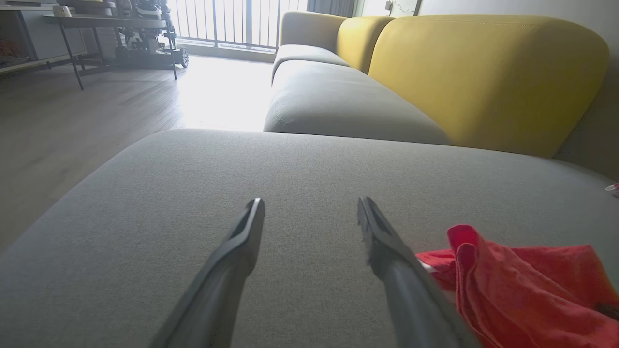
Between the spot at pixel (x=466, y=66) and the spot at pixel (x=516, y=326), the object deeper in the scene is the spot at pixel (x=466, y=66).
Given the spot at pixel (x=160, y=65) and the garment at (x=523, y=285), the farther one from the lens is the spot at pixel (x=160, y=65).
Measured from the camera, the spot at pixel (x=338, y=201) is 290 millimetres away.
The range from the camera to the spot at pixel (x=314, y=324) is 180 millimetres.
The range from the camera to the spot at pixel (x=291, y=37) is 2573 millimetres.
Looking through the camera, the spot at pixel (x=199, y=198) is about 275 millimetres away.
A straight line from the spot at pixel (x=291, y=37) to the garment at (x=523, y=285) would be 2955 millimetres long.
